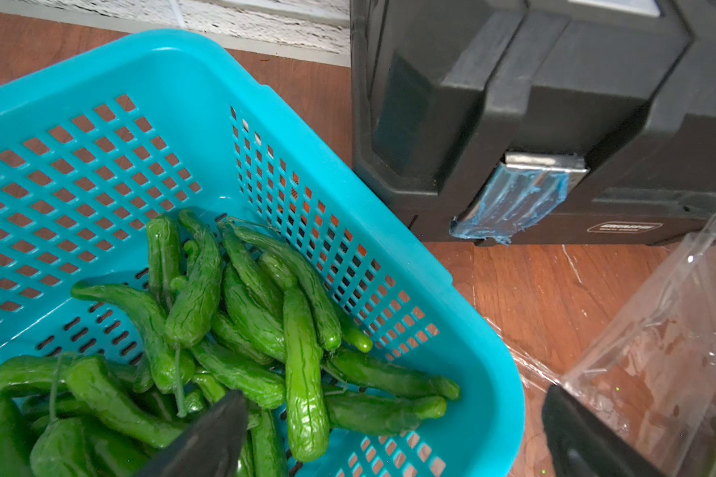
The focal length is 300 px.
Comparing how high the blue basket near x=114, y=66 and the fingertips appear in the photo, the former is higher.
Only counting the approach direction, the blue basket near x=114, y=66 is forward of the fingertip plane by 11.3 cm.
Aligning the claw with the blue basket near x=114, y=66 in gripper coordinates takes 14.8 cm to the left and 8.6 cm up.
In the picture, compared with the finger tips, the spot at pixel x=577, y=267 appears higher.
